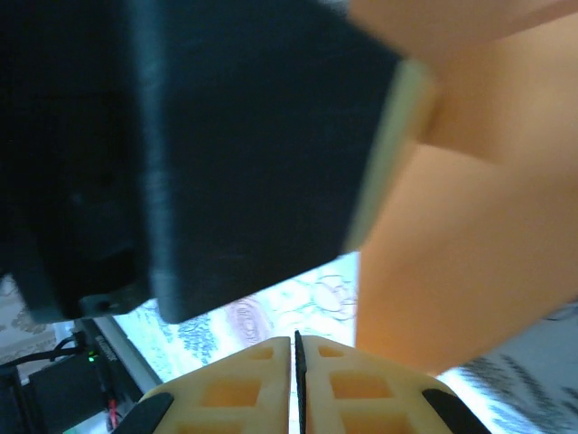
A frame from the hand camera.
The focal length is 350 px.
### What's the camera's distance to the spot at (346, 194), in mm? A rough figure will do. Write numbers in words.
fifty-six millimetres

### The spot at (362, 355) or the spot at (86, 396), which one's closer?
the spot at (362, 355)

### Checking: how far is the spot at (561, 140) from my camera right now, in mm? A rough figure will do. Write numbers in words.
sixty-six millimetres

